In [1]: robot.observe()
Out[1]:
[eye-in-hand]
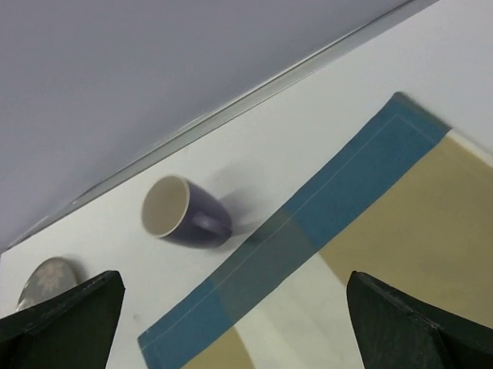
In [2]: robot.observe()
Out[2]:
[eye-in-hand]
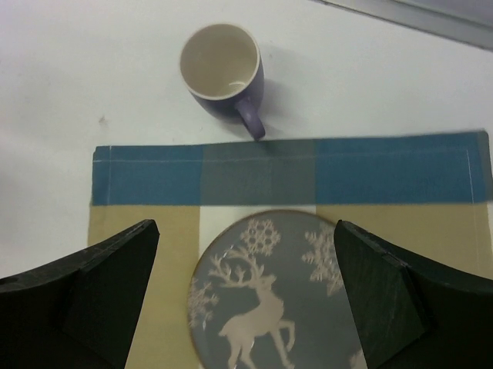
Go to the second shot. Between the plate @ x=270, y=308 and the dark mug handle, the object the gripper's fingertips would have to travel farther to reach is the plate.
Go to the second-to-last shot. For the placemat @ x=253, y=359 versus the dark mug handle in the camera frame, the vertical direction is down.
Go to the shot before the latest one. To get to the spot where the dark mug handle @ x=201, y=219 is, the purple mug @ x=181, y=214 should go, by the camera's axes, 2.5 centimetres to the right, 0.6 centimetres down and 2.5 centimetres back.
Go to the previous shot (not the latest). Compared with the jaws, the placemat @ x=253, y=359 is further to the right in the image.
